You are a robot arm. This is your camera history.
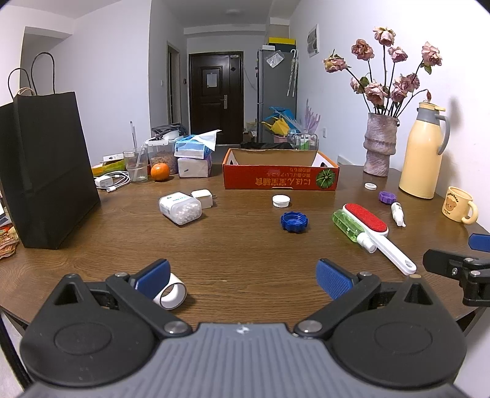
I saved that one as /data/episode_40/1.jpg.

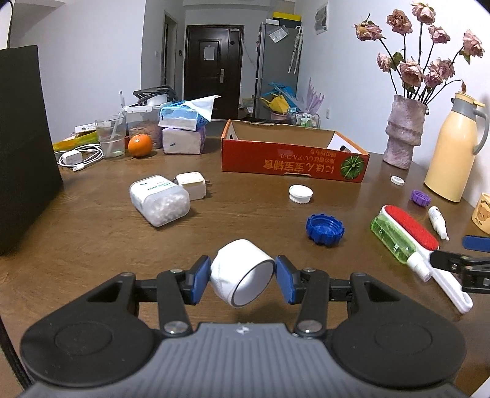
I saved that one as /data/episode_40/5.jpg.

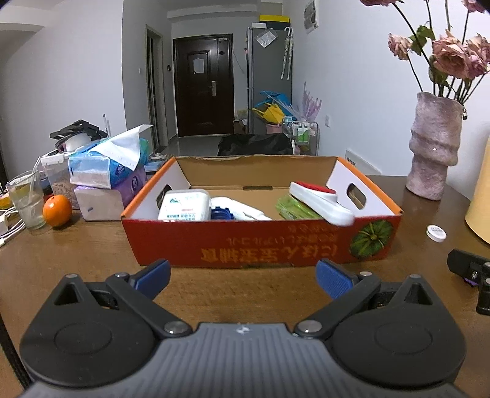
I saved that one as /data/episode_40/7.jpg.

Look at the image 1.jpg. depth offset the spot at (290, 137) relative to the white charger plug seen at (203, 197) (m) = 1.86
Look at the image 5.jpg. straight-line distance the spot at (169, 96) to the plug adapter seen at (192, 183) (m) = 0.36
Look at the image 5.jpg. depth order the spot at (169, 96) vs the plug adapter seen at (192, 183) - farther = spot at (169, 96)
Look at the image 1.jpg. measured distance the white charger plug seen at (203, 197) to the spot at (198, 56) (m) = 4.84
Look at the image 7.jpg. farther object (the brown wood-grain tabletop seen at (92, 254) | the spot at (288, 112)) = spot at (288, 112)
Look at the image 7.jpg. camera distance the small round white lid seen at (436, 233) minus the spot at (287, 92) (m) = -2.35
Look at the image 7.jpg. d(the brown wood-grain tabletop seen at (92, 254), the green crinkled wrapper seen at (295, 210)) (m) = 0.30
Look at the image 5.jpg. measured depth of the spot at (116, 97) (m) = 2.28
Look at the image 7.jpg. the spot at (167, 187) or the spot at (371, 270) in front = spot at (371, 270)
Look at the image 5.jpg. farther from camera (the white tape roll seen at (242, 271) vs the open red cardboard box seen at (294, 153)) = open red cardboard box
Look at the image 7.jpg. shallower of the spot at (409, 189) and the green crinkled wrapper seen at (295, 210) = green crinkled wrapper seen at (295, 210)
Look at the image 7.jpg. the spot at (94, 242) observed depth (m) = 0.30
